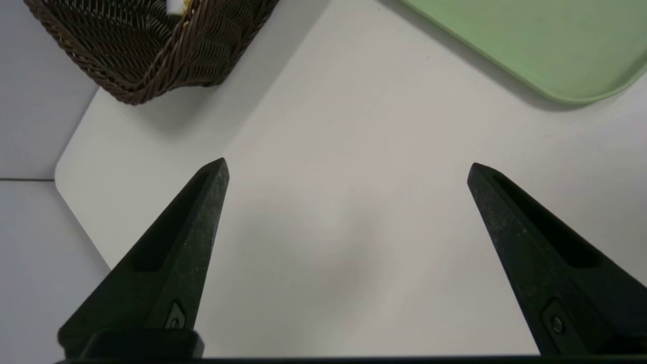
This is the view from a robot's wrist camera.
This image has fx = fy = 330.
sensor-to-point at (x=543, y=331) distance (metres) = 0.08
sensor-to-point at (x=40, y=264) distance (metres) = 0.36
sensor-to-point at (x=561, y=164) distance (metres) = 0.22
